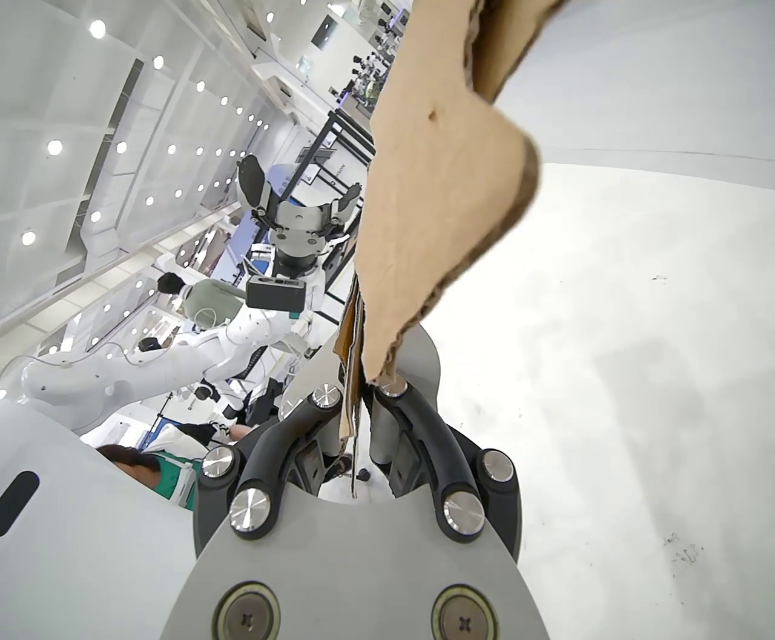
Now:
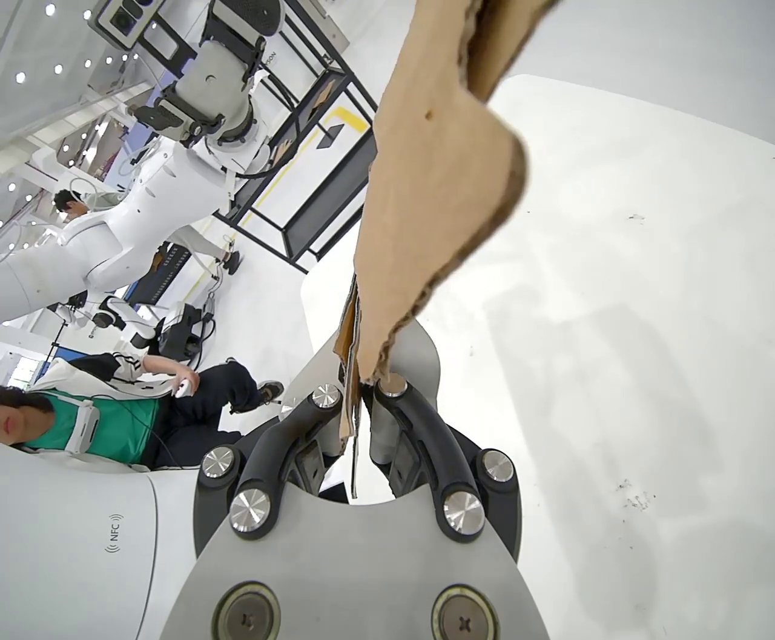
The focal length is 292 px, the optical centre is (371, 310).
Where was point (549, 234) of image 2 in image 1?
[579, 298]
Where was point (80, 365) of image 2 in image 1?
[186, 430]
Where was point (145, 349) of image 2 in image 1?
[234, 419]
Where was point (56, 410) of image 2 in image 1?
[162, 470]
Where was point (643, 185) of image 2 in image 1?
[660, 245]
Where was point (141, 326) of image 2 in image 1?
[232, 398]
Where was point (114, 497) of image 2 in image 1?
hidden
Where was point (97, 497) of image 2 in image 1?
hidden
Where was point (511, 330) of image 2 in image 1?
[553, 389]
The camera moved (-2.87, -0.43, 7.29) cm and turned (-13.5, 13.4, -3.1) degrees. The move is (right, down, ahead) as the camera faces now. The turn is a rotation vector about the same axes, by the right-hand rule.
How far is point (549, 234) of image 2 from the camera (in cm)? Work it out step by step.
Match in image 1: (579, 298)
Lens distortion: too large to triangulate
Estimated depth: about 34.4 cm
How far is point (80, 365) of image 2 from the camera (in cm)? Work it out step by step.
Match in image 1: (186, 430)
Lens distortion: too large to triangulate
Estimated depth: about 101.2 cm
